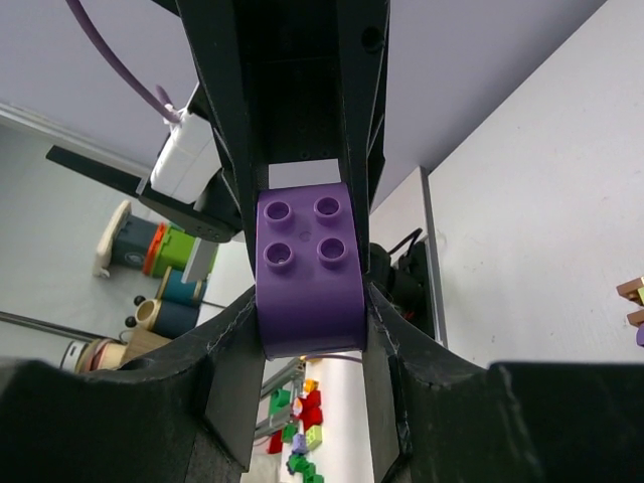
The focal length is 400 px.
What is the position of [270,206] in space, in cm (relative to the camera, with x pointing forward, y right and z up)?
(13.2, -2.0, 1.1)

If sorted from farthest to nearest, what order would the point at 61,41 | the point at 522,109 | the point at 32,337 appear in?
the point at 32,337 > the point at 61,41 > the point at 522,109

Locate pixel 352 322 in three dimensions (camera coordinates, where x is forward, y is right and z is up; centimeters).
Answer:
(11.6, 0.7, -2.4)

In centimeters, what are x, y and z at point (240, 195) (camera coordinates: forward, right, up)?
(14.3, -3.2, 1.6)

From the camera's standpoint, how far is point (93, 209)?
2591mm

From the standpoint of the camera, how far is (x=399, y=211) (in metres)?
0.85

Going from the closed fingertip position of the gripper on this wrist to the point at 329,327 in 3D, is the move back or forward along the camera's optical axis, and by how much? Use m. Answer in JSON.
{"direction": "back", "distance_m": 0.033}

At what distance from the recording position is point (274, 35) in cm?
15.2

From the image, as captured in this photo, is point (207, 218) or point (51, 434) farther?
point (207, 218)

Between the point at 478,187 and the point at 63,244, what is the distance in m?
2.61

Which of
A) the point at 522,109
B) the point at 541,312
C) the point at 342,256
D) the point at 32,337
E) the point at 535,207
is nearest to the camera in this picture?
the point at 342,256

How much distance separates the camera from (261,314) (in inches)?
4.66

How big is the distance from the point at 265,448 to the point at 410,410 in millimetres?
1175

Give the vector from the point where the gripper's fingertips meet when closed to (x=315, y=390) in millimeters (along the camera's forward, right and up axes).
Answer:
(755, -28, -328)

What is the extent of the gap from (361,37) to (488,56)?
0.62m

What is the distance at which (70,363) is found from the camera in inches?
84.28

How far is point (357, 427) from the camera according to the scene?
2.369 ft

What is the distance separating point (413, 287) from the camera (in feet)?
2.18

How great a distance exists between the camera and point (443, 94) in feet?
2.35

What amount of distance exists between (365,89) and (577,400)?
12.4 centimetres

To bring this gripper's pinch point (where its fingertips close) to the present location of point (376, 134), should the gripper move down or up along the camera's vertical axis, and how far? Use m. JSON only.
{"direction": "up", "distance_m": 0.063}

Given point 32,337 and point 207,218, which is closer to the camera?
point 207,218

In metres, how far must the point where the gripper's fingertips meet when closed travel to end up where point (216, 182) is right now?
0.36

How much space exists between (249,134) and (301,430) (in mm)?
890

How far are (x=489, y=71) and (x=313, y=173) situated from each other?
1.300 feet

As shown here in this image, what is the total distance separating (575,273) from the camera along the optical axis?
17.18 inches
